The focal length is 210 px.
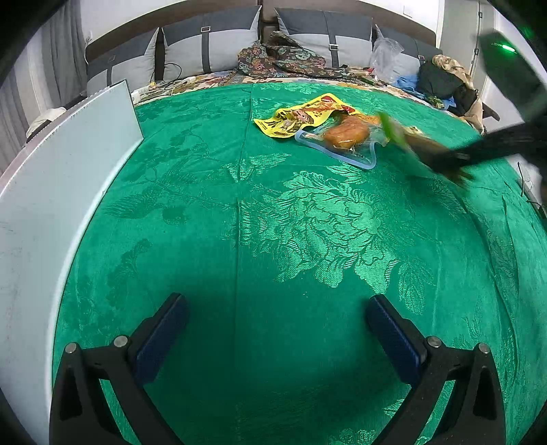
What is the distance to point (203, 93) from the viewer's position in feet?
1.172

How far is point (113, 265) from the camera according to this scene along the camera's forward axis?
4.96 inches

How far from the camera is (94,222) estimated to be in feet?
0.496

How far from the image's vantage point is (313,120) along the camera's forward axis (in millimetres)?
226

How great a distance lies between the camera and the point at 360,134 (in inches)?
8.02

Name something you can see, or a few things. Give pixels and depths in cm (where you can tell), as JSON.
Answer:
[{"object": "clear blue-edged bag", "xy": [345, 135]}, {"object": "yellow packet", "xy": [301, 115], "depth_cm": 22.0}, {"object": "green cloth", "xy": [273, 223], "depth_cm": 14.9}, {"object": "pale flat panel", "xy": [51, 192]}]

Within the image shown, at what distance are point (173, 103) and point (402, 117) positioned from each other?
458 mm

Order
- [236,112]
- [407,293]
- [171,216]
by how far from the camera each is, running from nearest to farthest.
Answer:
[407,293] < [171,216] < [236,112]

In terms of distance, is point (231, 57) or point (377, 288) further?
point (231, 57)

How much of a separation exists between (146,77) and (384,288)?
1.429 metres

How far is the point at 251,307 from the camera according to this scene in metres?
0.114

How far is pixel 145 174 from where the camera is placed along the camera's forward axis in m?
0.190

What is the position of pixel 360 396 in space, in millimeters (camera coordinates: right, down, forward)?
(46, 86, 81)

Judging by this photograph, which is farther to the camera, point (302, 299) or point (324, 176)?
point (324, 176)

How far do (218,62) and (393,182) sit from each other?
3.707 ft

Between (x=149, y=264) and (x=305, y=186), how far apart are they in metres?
0.136

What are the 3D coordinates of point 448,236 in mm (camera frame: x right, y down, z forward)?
(154, 1, 141)

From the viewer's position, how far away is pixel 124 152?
8.05 inches
